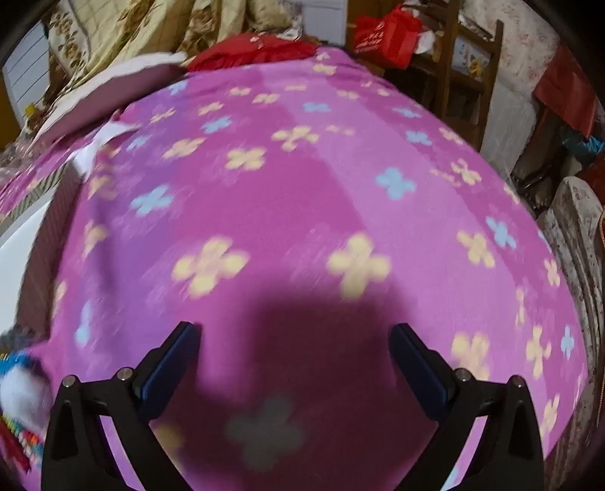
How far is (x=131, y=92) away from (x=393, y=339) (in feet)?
1.90

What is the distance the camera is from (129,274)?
5.11 inches

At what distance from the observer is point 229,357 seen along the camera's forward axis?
0.346ft

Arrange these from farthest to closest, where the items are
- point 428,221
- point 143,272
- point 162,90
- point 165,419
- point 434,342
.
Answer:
point 162,90 → point 428,221 → point 143,272 → point 434,342 → point 165,419

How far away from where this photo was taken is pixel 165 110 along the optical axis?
0.930ft

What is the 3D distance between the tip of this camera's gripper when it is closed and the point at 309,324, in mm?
17

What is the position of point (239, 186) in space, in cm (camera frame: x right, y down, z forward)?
(-4.1, -5.6, 17.0)

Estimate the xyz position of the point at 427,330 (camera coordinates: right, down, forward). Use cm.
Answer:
(7.6, 4.1, 11.0)

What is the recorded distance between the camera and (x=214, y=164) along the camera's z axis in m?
0.19

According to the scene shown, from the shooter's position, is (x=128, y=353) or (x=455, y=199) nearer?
(x=128, y=353)

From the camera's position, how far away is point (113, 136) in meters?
0.23

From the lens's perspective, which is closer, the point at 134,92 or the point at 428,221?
the point at 428,221

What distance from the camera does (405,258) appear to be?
135mm

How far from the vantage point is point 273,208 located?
15.7 cm

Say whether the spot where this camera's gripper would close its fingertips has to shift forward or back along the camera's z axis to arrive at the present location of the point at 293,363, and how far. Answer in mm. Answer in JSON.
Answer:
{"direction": "back", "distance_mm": 26}

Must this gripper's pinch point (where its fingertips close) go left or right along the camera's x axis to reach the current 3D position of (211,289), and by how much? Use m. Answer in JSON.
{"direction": "left", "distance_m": 0.047}

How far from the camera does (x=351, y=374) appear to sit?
0.10 m

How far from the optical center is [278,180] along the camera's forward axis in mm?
172

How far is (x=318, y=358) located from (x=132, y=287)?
123mm

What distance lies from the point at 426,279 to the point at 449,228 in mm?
58

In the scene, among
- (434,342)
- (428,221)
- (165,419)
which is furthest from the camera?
(428,221)

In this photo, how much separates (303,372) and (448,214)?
0.532 feet

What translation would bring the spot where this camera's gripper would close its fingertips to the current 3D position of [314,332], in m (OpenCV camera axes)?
(0.010, 0.001, -0.017)

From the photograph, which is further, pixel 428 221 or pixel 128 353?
pixel 428 221

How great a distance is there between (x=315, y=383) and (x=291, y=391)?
1.2 centimetres

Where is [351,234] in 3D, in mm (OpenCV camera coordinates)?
(38, -15, 145)

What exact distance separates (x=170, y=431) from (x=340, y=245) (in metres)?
0.14
